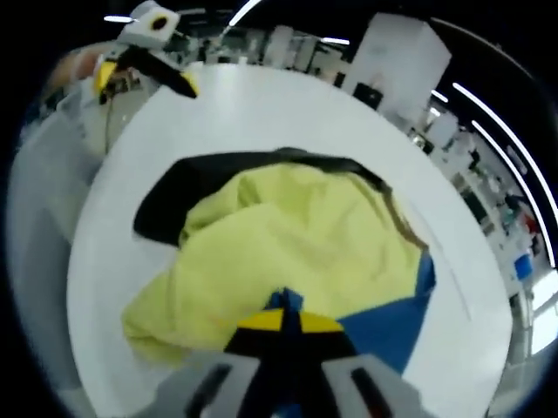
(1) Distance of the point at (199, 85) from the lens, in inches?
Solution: approx. 17.8 inches
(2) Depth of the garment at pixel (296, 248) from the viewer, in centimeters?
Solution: approx. 16.0 centimeters
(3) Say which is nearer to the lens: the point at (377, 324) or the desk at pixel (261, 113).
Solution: the point at (377, 324)
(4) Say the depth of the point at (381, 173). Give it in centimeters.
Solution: approx. 34.9 centimeters
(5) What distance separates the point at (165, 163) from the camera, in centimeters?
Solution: approx. 20.4 centimeters
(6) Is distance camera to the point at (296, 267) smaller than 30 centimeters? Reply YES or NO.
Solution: YES
